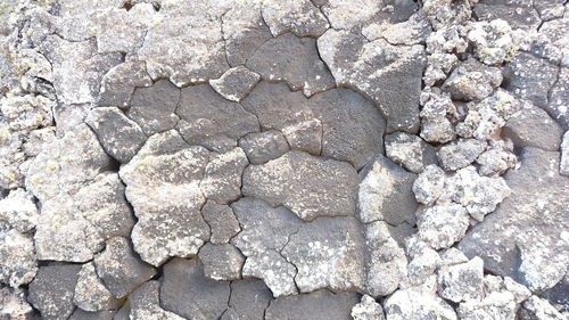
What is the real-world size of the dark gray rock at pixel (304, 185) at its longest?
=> 29 centimetres
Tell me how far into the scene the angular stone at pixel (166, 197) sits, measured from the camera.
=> 159 centimetres
